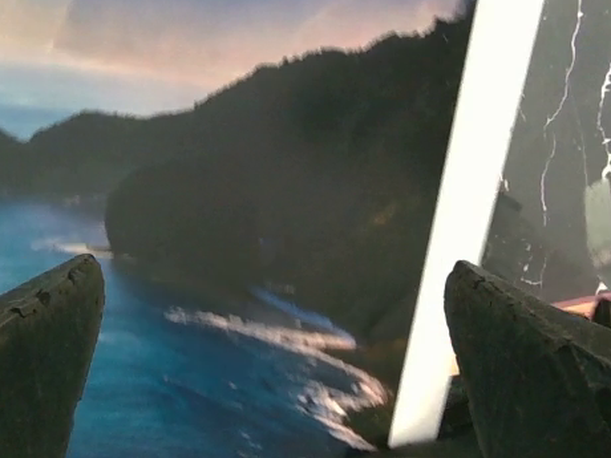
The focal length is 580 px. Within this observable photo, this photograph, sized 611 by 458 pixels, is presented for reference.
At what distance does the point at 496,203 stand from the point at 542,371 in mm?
231

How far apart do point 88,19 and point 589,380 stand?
0.202m

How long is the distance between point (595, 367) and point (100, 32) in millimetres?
200

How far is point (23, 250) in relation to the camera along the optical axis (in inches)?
9.32

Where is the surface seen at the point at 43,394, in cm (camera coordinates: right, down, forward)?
(-5.1, 3.2, 11.2)

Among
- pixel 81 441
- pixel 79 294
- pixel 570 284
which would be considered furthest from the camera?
pixel 570 284

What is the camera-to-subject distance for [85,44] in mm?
212

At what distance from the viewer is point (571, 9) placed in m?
0.280

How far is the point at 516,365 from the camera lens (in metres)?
0.107

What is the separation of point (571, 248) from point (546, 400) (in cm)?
28.1

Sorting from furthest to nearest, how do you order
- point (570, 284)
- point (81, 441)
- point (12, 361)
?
point (570, 284) > point (81, 441) > point (12, 361)

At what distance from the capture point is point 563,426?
0.090 meters

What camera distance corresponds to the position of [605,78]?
30.4 cm

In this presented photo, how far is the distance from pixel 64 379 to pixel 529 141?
0.262 metres

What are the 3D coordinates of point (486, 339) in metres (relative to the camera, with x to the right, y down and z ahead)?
(0.037, 0.023, 0.121)

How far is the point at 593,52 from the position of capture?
0.295 m

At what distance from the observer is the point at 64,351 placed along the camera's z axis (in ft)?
0.398

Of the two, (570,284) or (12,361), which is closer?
(12,361)

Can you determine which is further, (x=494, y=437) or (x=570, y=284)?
(x=570, y=284)

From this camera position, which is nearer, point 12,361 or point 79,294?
point 12,361

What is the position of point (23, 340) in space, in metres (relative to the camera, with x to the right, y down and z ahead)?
(-0.051, 0.020, 0.102)

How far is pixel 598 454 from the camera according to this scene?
8.1 cm

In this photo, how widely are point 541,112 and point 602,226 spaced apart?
16.3cm
